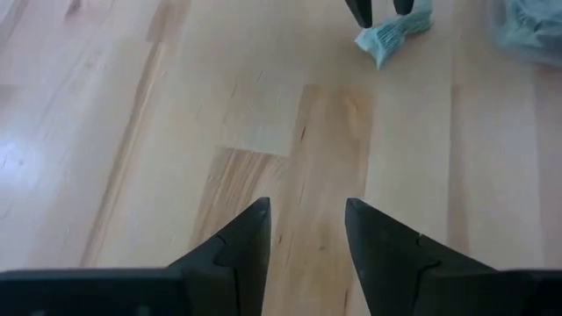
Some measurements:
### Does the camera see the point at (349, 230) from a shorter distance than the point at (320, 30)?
yes

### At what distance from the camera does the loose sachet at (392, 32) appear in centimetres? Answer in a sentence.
I'd estimate 16.5 cm.

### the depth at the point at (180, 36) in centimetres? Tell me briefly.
About 18.8 cm.

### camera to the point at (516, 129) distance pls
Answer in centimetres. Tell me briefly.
15.8 cm or so.

